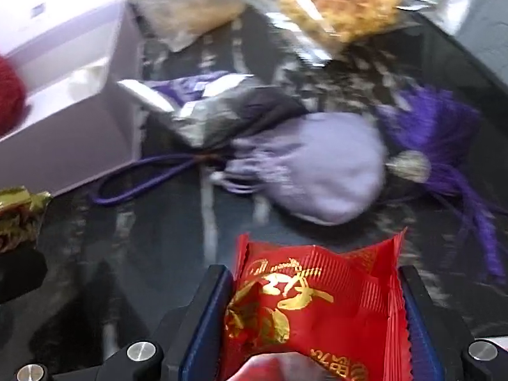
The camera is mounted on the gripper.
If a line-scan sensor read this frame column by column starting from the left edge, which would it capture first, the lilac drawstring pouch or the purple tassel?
The lilac drawstring pouch
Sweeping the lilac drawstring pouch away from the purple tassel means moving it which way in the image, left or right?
Left
